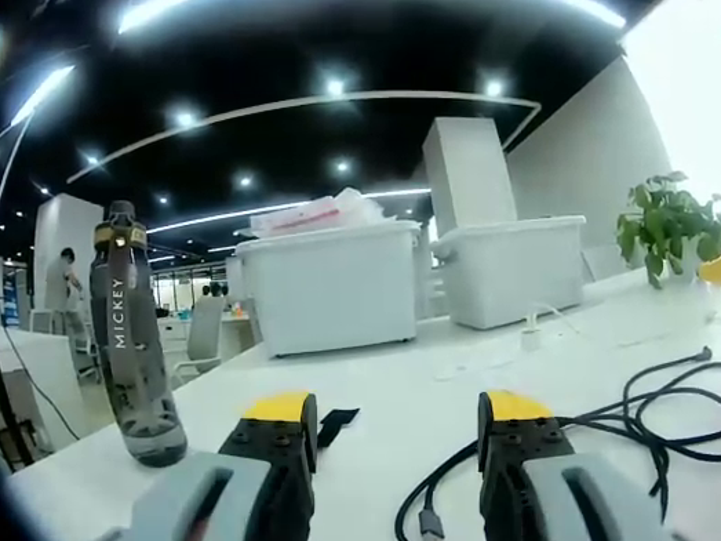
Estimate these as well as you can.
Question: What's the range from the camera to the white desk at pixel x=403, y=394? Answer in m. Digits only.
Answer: 0.35

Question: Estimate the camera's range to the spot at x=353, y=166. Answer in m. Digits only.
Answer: 4.28

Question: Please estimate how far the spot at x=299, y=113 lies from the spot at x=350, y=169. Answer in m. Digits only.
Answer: 1.52

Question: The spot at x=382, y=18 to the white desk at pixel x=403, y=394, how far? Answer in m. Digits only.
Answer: 2.58

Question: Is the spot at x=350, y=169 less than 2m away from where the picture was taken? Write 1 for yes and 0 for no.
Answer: 0

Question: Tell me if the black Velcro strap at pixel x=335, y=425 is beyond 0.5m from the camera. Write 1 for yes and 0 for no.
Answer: 0

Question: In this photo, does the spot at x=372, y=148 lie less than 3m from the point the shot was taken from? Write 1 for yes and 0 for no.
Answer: 0

